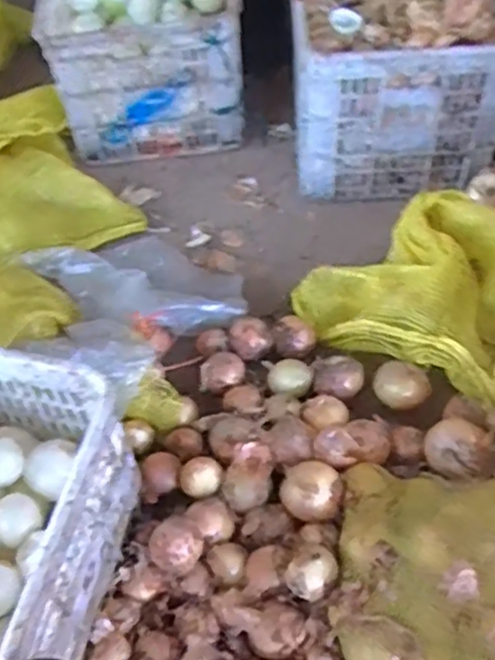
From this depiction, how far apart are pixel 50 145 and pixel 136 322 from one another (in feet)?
1.758

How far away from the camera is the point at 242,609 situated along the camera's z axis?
31.21 inches

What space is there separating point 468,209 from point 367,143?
0.212 meters

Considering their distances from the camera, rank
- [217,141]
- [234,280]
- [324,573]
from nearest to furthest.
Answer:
1. [324,573]
2. [234,280]
3. [217,141]

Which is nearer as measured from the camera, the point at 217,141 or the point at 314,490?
the point at 314,490

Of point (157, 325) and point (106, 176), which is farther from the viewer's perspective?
point (106, 176)

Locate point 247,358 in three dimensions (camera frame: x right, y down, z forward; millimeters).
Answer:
(-1, 43, 1049)

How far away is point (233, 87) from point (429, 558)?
87.5cm

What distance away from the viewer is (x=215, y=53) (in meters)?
1.205

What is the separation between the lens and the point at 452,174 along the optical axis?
48.37 inches

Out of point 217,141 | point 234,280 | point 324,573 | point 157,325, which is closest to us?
point 324,573

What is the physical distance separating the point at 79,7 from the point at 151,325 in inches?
27.67

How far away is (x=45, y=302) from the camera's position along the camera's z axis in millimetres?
1003

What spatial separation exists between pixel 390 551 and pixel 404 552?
0.62 inches

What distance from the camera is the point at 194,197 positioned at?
1.290 metres

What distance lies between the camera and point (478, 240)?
3.502 feet

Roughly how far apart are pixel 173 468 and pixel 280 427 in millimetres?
155

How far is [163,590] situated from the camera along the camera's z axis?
83.0 cm

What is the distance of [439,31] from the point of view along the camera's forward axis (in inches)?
41.98

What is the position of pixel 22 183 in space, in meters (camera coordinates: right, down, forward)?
(-0.404, -0.263, 1.250)

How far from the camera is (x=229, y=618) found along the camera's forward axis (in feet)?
2.637

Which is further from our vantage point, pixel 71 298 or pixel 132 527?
pixel 71 298

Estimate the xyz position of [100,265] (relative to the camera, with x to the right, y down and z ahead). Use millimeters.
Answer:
(-233, -102, 1101)
